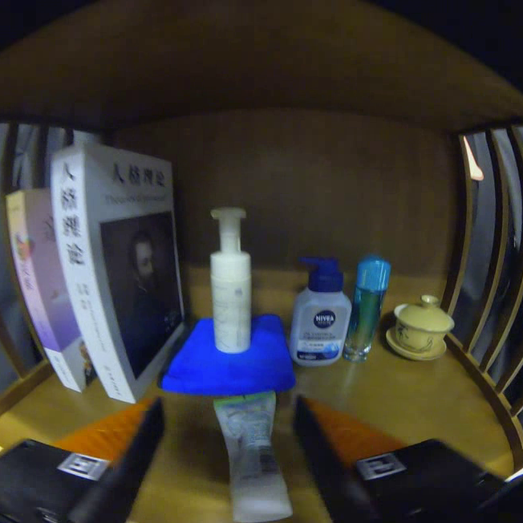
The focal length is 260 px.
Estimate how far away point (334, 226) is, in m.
0.311
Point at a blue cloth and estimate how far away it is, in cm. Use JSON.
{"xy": [208, 371], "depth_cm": 25.1}
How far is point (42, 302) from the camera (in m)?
0.189
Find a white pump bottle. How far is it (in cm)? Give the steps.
Pixel: (230, 261)
Endpoints: (211, 280), (250, 279)
Size in pixels = sqrt((250 - 211)^2 + (280 - 279)^2) = 39 px
True size ≈ 4.0 cm
Depth = focal length * true size / size in pixels = 260 * 4.0 / 39 = 26.7 cm
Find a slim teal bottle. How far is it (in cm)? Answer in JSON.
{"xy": [373, 269], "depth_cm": 23.4}
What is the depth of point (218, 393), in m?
0.244
